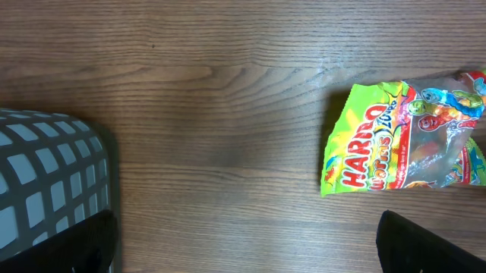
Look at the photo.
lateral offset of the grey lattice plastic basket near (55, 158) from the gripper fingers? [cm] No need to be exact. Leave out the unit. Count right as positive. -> -16
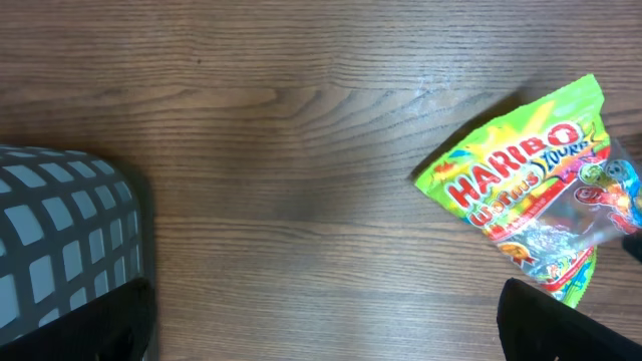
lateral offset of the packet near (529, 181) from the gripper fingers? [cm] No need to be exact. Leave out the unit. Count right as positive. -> +17
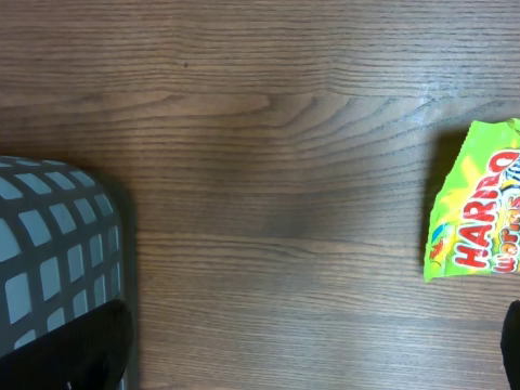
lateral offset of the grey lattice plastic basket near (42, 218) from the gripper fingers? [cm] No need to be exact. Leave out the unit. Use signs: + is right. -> -15
